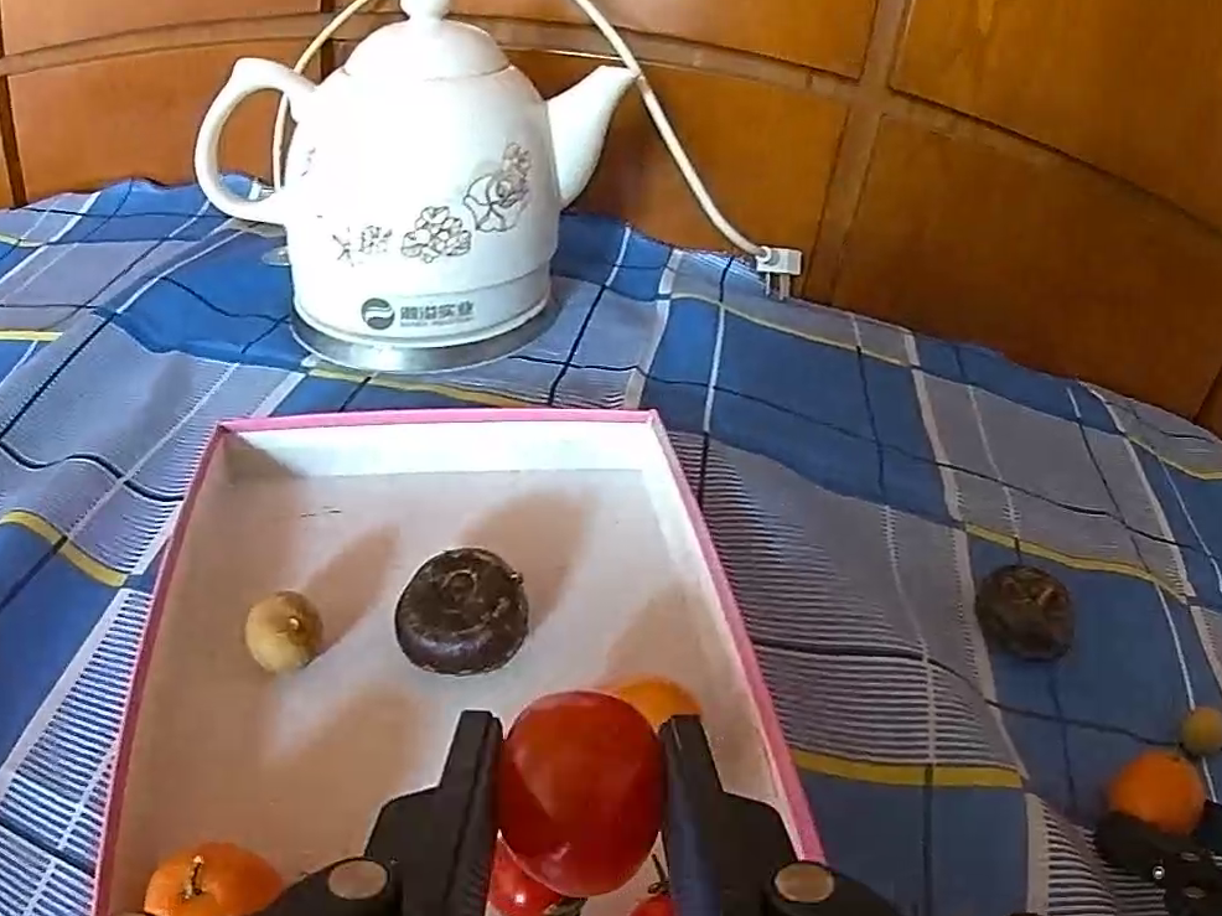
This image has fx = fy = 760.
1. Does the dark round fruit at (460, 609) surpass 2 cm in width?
yep
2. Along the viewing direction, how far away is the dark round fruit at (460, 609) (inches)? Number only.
9.4
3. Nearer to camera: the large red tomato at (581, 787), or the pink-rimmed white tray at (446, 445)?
large red tomato
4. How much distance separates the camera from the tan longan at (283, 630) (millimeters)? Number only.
227
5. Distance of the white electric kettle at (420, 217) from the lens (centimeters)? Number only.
32.9
